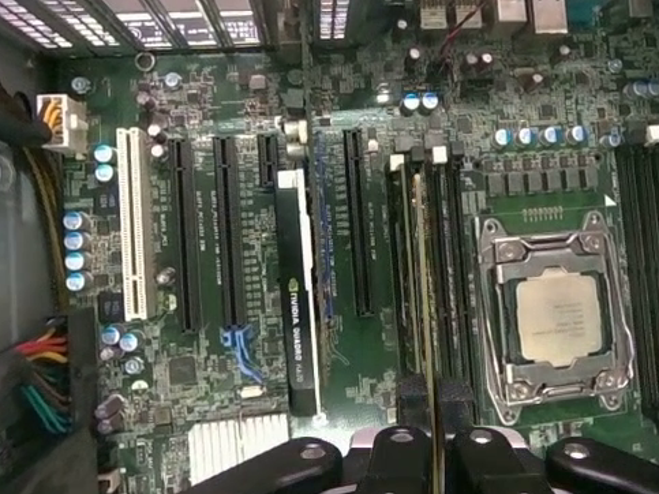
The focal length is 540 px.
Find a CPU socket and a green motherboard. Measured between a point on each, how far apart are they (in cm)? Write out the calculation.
CPU socket: pixel (554, 329), depth ≈ 26.8 cm
Green motherboard: pixel (190, 384), depth ≈ 24.9 cm
Gap in the image plane ≈ 17.5 cm
Depth gap = 26.8 - 24.9 = 1.9 cm
Total distance = sqrt(gap in the image plane^2 + depth gap^2) = sqrt(17.5^2 + 1.9^2) = 17.6 cm
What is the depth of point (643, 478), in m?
0.099
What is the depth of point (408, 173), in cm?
26.2
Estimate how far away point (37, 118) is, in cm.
21.9
